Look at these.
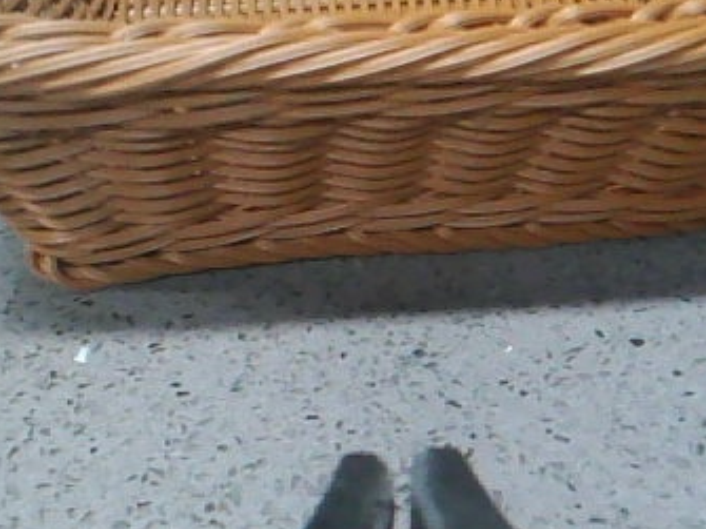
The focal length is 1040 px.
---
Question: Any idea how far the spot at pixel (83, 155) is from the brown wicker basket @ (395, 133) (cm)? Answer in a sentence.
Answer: The 3D distance between the spot at pixel (83, 155) and the brown wicker basket @ (395, 133) comes to 6.0 cm.

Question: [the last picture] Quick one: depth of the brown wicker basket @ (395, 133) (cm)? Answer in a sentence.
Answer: The brown wicker basket @ (395, 133) lies at roughly 20.2 cm from the camera.

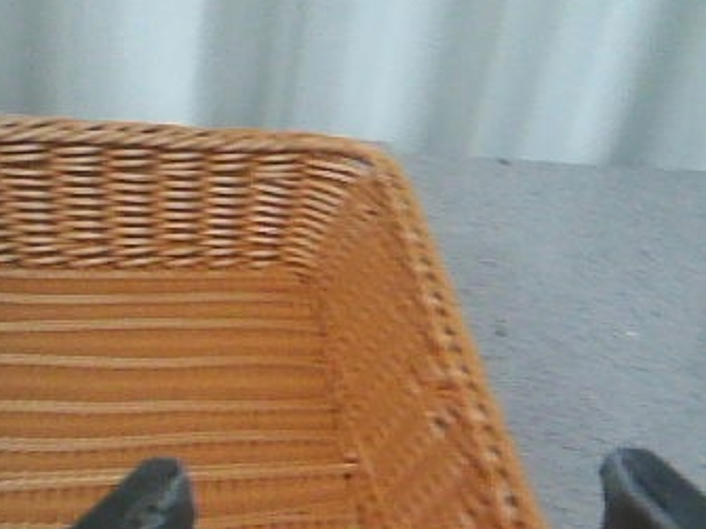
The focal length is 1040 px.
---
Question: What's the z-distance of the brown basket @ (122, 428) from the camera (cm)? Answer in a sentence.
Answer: The brown basket @ (122, 428) sits 38.4 cm from the camera.

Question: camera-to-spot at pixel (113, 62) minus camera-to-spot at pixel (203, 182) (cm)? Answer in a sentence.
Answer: The spot at pixel (113, 62) is farther from the camera than the spot at pixel (203, 182) by 16.6 cm.

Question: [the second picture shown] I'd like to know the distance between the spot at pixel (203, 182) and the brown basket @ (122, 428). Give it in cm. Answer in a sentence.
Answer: The straight-line distance between the spot at pixel (203, 182) and the brown basket @ (122, 428) is 13.1 cm.

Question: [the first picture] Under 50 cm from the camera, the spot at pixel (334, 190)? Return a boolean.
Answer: true

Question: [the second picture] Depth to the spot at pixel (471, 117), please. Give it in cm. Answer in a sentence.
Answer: Looking through the camera, the spot at pixel (471, 117) is about 68.7 cm away.

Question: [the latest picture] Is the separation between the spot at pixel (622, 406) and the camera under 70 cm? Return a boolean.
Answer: true

